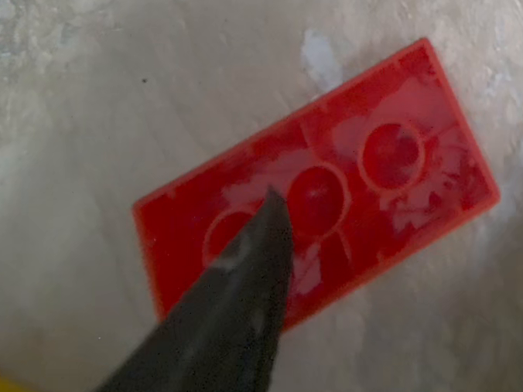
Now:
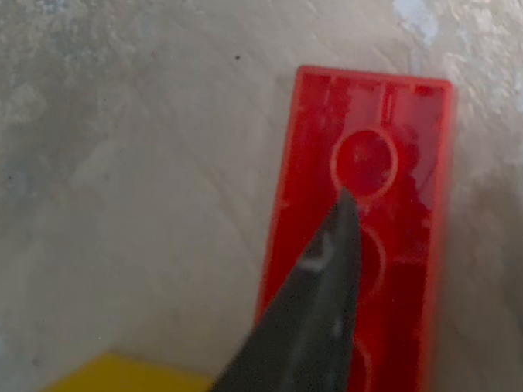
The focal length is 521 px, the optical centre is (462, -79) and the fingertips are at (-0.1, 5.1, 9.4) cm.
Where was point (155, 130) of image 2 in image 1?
[55, 142]
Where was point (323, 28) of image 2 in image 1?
[231, 63]
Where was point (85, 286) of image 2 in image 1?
out of view
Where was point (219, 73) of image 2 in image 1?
[124, 94]
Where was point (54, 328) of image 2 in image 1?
out of view
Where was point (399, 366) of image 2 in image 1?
out of view
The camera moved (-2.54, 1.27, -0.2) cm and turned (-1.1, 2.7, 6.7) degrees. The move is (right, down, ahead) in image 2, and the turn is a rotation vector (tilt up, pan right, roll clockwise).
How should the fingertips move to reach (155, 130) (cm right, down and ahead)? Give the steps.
Same point in image 1: (55, 142)
Lens distortion: small
With the camera's turn undone = (55, 142) rotated by (1.1, -2.7, -6.7) degrees = (47, 187)
Shift in x = 47 - 155 = -108 px
Pixels from centre = 47 - 462 = -415 px
Depth = (focal length * move right - pixels from centre * move ahead) / shift = (521 * (-2.54) - (-415) * (-0.2)) / (-108) = (-1323.34 - 83) / (-108) = -1406.34 / (-108) = 13.0 cm
Right of the camera ≈ -7.6 cm
Down from the camera ≈ 4.9 cm
Offset = (right, down, depth) - fingertips = (-7.6, 4.9, 13.0) - (-0.1, 5.1, 9.4) = (-7.5, -0.2, 3.6) cm
Between the fingers? no
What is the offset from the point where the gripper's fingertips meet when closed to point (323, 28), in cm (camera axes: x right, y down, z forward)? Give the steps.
Same point in image 1: (231, 63)
Lens distortion: small
With the camera's turn undone = (231, 63) rotated by (1.1, -2.7, -6.7) degrees = (220, 83)
Shift in x = 220 - 323 = -103 px
Pixels from centre = 220 - 462 = -242 px
Depth = (focal length * move right - pixels from centre * move ahead) / shift = (521 * (-2.54) - (-242) * (-0.2)) / (-103) = (-1323.34 - 48.4) / (-103) = -1371.74 / (-103) = 13.3 cm
Right of the camera = (x - centre x) * depth / focal length = (323 - 462) * 13.3 / 521 = -3.5 cm
Down from the camera = (y - centre y) * depth / focal length = (28 - (-79)) * 13.3 / 521 = 2.7 cm
Offset = (right, down, depth) - fingertips = (-3.5, 2.7, 13.3) - (-0.1, 5.1, 9.4) = (-3.4, -2.4, 3.9) cm
Between the fingers? no
